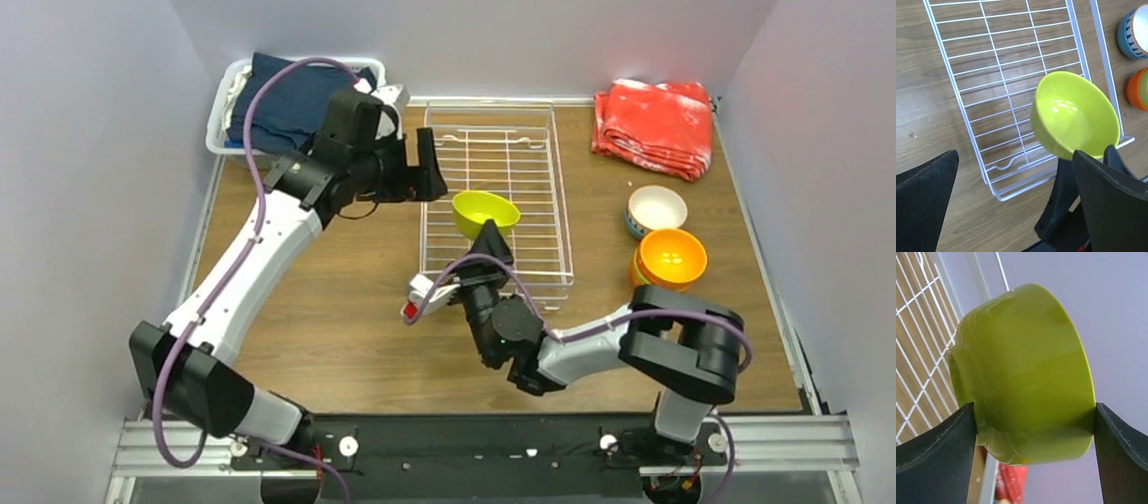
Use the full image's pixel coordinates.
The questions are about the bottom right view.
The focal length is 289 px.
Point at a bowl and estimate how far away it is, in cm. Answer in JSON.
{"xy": [1022, 373], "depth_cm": 13.1}
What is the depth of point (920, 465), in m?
0.077
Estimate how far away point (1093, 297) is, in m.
0.631
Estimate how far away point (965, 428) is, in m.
0.118
